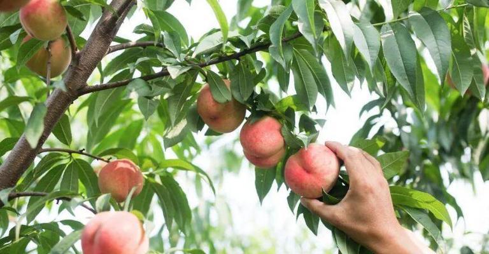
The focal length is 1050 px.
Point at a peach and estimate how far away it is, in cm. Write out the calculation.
Location: (312, 171)
Edge pixels: (290, 187), (334, 153)
Size in the image = sqrt((334 - 290)**2 + (187 - 153)**2) = 56 px
Physical size ~ 7.7 cm
Depth = focal length * physical size / size in the image = 1050 * 7.7 / 56 = 144.4 cm
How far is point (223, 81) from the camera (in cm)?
146.6
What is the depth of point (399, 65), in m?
1.342
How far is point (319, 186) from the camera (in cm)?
144.0
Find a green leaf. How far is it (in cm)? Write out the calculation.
Location: (402, 59)
Edge pixels: (389, 24), (420, 106)
Size in the image = sqrt((420 - 389)**2 + (106 - 24)**2) = 88 px
Physical size ~ 11.4 cm
Depth = focal length * physical size / size in the image = 1050 * 11.4 / 88 = 136.0 cm
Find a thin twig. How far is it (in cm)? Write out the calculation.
Location: (166, 72)
Edge pixels: (78, 93), (300, 36)
Size in the image = sqrt((300 - 78)**2 + (93 - 36)**2) = 229 px
Physical size ~ 30.8 cm
Depth = focal length * physical size / size in the image = 1050 * 30.8 / 229 = 141.2 cm
